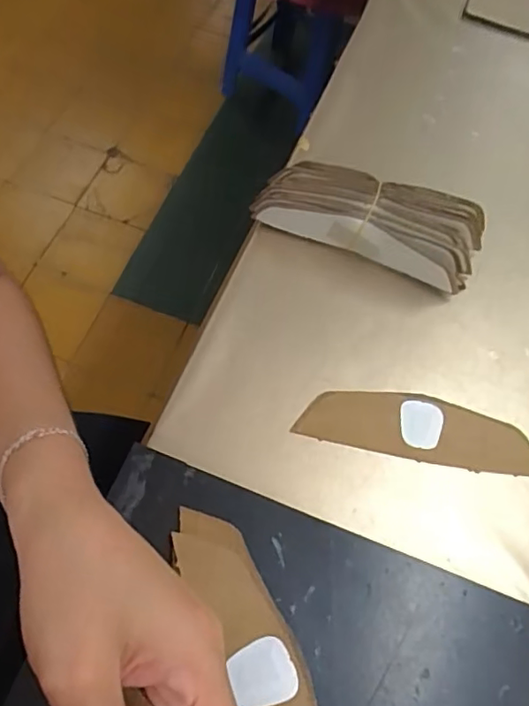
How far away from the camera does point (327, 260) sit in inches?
20.73

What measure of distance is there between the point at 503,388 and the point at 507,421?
0.029 m

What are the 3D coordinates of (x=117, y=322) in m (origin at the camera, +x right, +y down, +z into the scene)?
(-0.343, -0.071, 1.291)

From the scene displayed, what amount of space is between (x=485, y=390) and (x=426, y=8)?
488 mm

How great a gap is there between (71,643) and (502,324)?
44.3 cm

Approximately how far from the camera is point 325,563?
0.373 m

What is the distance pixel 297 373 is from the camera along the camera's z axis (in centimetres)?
46.7

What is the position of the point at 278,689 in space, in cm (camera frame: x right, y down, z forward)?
(0.8, 18.3, 30.1)

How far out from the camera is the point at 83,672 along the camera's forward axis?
0.183 m

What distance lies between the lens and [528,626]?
1.214ft

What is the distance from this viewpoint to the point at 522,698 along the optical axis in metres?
0.350

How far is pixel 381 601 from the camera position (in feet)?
1.205

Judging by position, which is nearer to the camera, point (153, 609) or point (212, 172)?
point (153, 609)

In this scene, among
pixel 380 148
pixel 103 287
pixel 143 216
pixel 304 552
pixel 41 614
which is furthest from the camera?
pixel 143 216

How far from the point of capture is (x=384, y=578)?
0.373 metres

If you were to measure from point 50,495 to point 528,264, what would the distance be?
0.482 metres

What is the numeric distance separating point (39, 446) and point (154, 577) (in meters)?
0.078

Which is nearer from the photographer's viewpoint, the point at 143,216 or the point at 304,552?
the point at 304,552

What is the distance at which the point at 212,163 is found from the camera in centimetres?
153.3

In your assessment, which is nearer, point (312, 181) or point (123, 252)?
point (312, 181)

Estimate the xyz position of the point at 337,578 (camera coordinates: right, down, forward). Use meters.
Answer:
(0.048, 0.149, 0.370)

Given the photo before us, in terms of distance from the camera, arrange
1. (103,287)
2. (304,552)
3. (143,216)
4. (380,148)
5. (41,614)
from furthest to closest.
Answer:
(143,216) → (103,287) → (380,148) → (304,552) → (41,614)

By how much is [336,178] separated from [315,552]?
310mm
